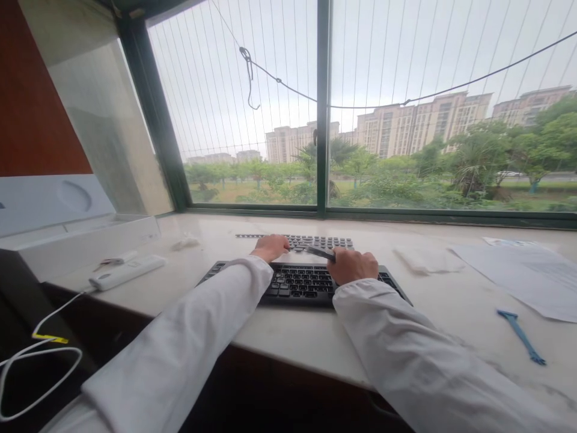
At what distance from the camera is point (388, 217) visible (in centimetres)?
87.4

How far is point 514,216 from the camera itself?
754 millimetres

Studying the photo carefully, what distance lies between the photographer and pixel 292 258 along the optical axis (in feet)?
1.813

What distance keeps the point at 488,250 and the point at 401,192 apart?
500.3cm

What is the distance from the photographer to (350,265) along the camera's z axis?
1.145 feet

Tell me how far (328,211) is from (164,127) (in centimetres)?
109.2

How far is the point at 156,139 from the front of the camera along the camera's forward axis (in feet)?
3.463

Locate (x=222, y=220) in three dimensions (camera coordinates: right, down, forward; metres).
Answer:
(-0.345, 0.031, 0.965)

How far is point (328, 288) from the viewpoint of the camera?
15.25 inches

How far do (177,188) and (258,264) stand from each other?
1101 mm

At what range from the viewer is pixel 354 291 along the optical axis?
0.299m

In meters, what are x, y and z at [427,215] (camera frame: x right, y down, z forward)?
(0.604, -0.008, 0.827)

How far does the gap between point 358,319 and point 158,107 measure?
1.431m

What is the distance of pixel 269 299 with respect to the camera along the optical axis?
14.20 inches

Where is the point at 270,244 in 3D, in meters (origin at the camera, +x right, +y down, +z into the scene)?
(-0.047, 0.094, 0.476)

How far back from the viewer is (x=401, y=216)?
0.869m
